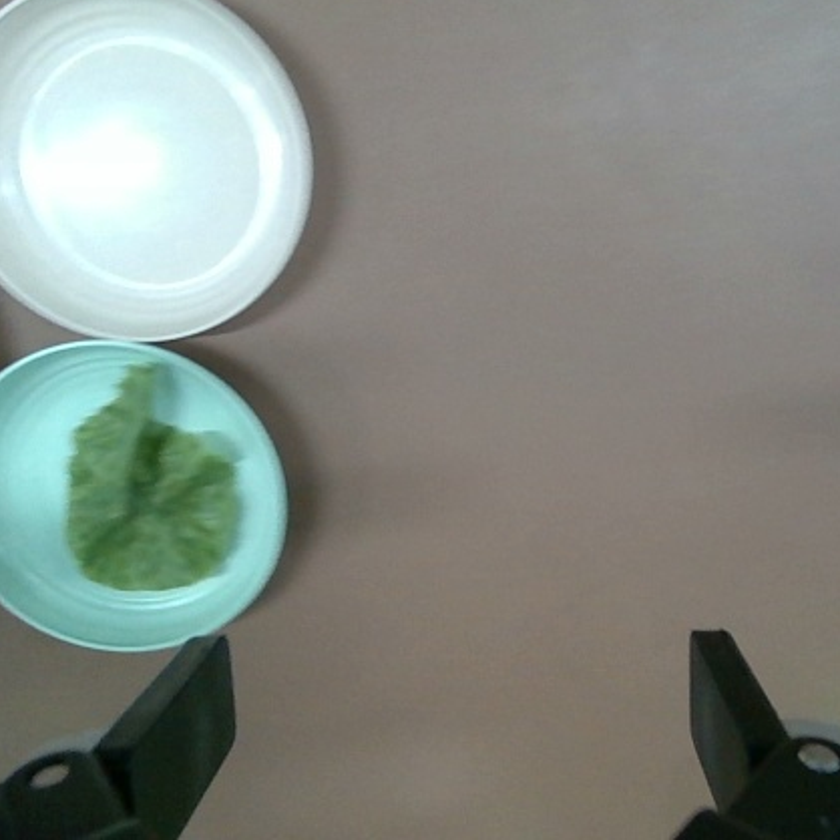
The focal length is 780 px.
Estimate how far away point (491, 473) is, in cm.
49.4
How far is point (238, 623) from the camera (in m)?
0.505
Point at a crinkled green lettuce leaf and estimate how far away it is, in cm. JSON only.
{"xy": [151, 489], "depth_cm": 47.0}
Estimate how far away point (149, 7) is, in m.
0.418
